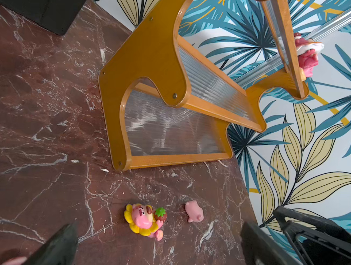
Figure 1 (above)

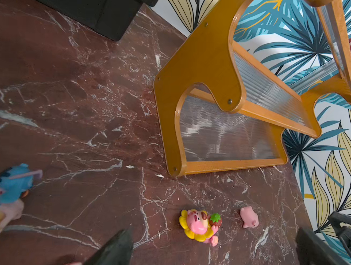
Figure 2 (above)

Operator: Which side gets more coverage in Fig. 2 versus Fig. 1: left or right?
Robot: Left
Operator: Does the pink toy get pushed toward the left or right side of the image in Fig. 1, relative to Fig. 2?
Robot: Left
